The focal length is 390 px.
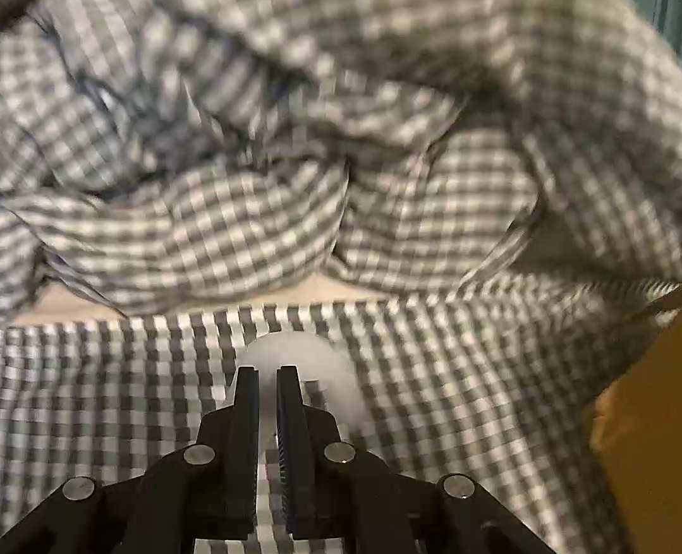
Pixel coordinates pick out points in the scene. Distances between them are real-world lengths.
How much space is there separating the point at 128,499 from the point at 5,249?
10.27 inches

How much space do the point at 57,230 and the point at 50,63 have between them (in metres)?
0.125

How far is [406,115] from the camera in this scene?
0.247 metres

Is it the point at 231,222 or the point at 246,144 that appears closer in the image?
the point at 246,144

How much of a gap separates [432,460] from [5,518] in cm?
28.6

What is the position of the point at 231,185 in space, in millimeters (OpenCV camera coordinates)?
(-78, -67, 272)

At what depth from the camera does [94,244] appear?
24.0cm

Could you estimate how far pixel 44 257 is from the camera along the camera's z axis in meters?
0.238

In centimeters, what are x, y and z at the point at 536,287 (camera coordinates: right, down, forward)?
(20.3, 1.0, 36.5)

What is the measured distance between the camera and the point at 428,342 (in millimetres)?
306

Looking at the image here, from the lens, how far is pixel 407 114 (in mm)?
247

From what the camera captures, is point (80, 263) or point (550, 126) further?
point (550, 126)

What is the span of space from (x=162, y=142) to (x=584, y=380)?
39.6cm

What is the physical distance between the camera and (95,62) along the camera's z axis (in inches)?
6.85

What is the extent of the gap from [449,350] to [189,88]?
26.5 cm

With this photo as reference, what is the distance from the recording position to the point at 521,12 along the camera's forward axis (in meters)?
0.193

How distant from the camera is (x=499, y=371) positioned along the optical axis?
298mm

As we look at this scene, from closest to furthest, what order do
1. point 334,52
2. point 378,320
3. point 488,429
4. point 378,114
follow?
point 334,52
point 378,114
point 488,429
point 378,320

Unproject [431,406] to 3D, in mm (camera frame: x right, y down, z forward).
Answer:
(69, 93, 270)

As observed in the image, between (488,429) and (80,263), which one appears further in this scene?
(488,429)

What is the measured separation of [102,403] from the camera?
0.711ft

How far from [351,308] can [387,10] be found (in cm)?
21.9

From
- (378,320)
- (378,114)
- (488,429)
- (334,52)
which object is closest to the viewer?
(334,52)
